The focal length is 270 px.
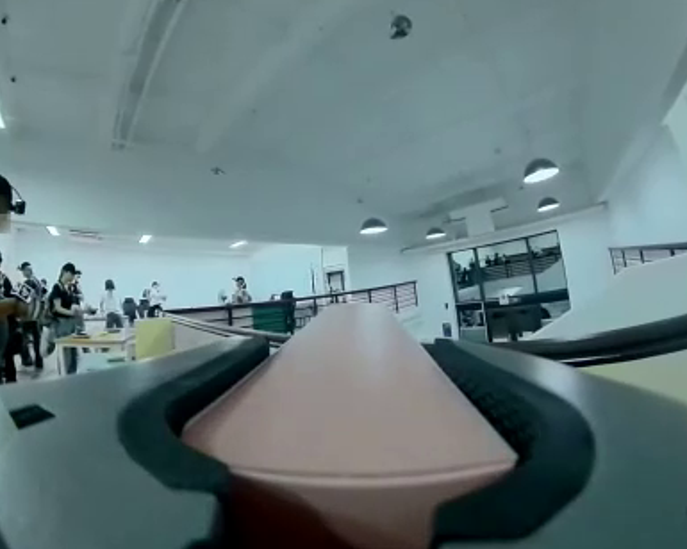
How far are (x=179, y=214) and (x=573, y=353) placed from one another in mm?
4791

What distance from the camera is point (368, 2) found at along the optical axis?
1.58 metres

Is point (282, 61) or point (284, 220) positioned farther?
point (284, 220)

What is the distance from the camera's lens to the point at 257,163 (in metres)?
4.50

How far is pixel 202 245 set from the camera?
6.41 metres

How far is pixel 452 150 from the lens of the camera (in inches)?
168.28

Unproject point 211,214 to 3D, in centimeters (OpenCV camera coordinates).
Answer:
(-226.5, -94.5, 429.1)

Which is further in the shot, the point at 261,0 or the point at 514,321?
the point at 514,321

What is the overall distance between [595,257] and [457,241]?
11.996ft

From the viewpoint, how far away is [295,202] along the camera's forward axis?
5.29 metres

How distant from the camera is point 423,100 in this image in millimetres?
3042

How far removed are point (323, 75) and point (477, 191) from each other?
16.274ft

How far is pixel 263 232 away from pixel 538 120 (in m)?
5.33

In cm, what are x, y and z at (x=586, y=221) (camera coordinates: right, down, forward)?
(612.1, -100.8, 531.8)

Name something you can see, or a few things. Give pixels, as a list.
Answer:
- folder (343, 432)

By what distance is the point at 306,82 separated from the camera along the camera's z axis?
2.60m

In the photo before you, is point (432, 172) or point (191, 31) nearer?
point (191, 31)

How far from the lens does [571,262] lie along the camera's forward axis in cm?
569.3
